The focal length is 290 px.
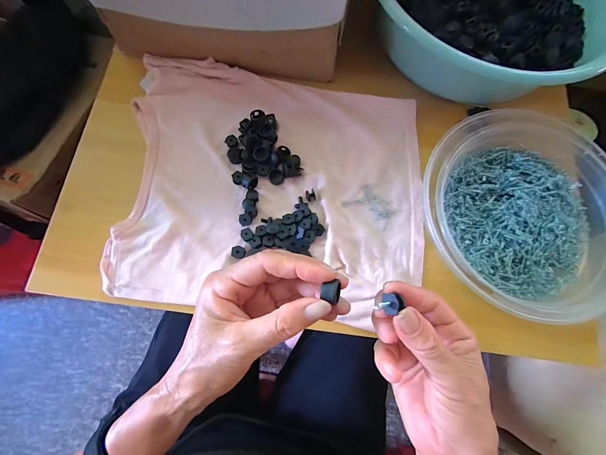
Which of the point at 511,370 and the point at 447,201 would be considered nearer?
the point at 447,201

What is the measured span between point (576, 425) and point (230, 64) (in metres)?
0.658

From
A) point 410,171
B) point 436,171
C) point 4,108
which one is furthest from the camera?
point 4,108

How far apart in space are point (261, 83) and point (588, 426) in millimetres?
621

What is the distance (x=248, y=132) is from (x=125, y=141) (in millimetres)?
170

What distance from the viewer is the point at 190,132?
1.133 ft

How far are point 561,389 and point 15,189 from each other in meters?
0.781

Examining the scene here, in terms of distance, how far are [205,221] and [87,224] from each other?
14.4 centimetres

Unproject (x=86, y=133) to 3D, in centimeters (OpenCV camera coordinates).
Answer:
(-25.2, -11.0, 34.4)

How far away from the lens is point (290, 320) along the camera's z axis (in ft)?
0.599

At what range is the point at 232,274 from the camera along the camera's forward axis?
0.195 metres

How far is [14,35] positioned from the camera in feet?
1.352

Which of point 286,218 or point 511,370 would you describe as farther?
point 511,370

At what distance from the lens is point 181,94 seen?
35.5cm

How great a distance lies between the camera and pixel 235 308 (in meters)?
0.197

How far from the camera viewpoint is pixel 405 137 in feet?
1.176

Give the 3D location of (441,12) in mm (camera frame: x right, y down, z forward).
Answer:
(155, -241, 330)

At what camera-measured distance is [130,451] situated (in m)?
0.210

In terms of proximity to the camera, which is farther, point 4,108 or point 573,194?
point 4,108

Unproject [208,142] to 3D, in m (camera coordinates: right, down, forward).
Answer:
(-0.111, -0.099, 0.344)

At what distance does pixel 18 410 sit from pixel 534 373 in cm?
108.3

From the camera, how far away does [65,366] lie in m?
0.739

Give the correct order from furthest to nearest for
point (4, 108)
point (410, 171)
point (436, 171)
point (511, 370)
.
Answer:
point (511, 370), point (4, 108), point (410, 171), point (436, 171)
